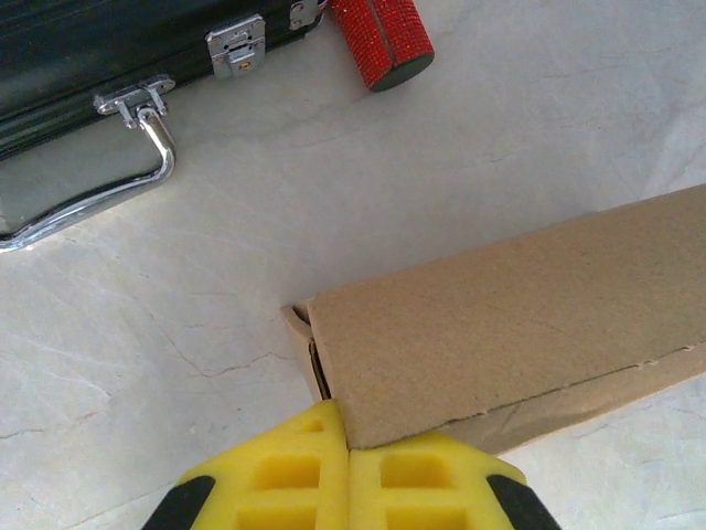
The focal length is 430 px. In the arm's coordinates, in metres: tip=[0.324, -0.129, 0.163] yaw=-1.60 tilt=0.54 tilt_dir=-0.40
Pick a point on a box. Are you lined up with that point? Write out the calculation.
Box: at (505, 342)
Spot straight below the gripper: (290, 345)
Error right in the image ≈ 0.032 m
Error up in the image ≈ 0.018 m
Image right, in the arm's axes = (cos(yaw), sin(yaw)) = (cos(-1.60), sin(-1.60)) = (-0.029, -1.000)
Image up, in the arm's axes = (-sin(yaw), cos(yaw)) = (1.000, -0.029)
Move = error right · image right + error up · image up = 0.032 · (-0.029, -1.000) + 0.018 · (1.000, -0.029) = (0.017, -0.033) m
New position = tip + move = (0.324, -0.129) + (0.017, -0.033) = (0.341, -0.162) m
Distance to move = √(0.017² + (-0.033)²) = 0.037 m
Lined up (within 0.02 m)? 0.037 ≥ 0.02, so no
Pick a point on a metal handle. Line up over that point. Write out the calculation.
Metal handle: at (89, 203)
Spot straight below the gripper: (290, 345)
Error right in the image ≈ -0.097 m
Error up in the image ≈ 0.072 m
Image right, in the arm's axes = (cos(yaw), sin(yaw)) = (cos(-1.60), sin(-1.60)) = (-0.029, -1.000)
Image up, in the arm's axes = (-sin(yaw), cos(yaw)) = (1.000, -0.029)
Move = error right · image right + error up · image up = -0.097 · (-0.029, -1.000) + 0.072 · (1.000, -0.029) = (0.075, 0.095) m
New position = tip + move = (0.324, -0.129) + (0.075, 0.095) = (0.399, -0.034) m
Distance to move = √(0.075² + 0.095²) = 0.121 m
Already lined up (within 0.02 m)? 0.121 ≥ 0.02, so no
